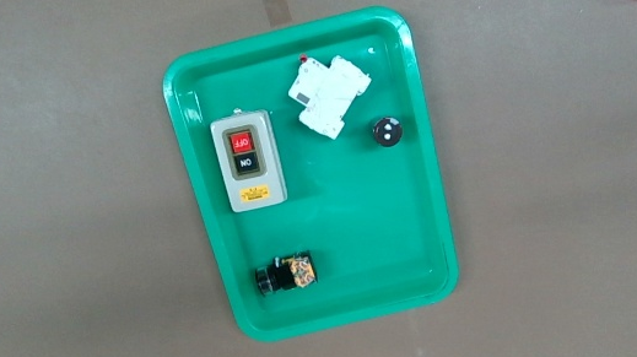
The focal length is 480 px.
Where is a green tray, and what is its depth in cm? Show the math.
Position in the image: (365, 206)
Edge pixels: (279, 30), (350, 321)
Span in pixels = √((350 − 279)² + (321 − 30)²) = 300 px
Actual span ≈ 33.4 cm
Depth = focal length × actual span / span in pixels = 480 × 33.4 / 300 = 53.4 cm
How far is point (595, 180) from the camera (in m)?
0.55
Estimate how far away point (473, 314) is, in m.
0.59
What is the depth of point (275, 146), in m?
0.50
